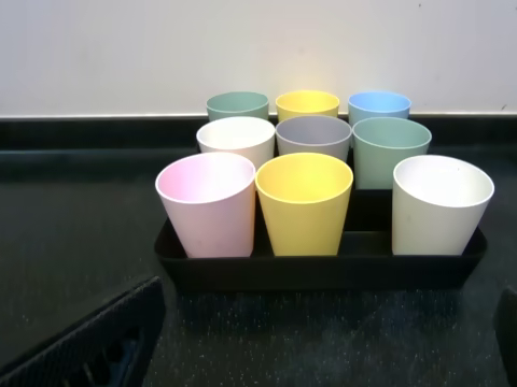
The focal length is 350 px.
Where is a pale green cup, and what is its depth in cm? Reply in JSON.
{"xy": [408, 135], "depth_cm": 36.2}
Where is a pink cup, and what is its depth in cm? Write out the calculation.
Pixel: (205, 183)
Edge pixels: (205, 154), (205, 257)
Size in the image = 257 - 154 = 103 px
Actual size ≈ 8.7 cm
Depth = focal length * actual size / size in the image = 350 * 8.7 / 103 = 29.6 cm
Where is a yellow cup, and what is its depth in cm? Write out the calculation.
Pixel: (303, 178)
Edge pixels: (304, 153), (304, 255)
Size in the image = 255 - 153 = 102 px
Actual size ≈ 8.6 cm
Depth = focal length * actual size / size in the image = 350 * 8.6 / 102 = 29.5 cm
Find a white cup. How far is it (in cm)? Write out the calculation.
Pixel: (442, 187)
Edge pixels: (443, 156), (443, 254)
Size in the image = 254 - 156 = 98 px
Actual size ≈ 7.8 cm
Depth = focal length * actual size / size in the image = 350 * 7.8 / 98 = 27.9 cm
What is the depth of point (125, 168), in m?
0.455
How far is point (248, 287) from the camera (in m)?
0.280
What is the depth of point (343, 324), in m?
0.261
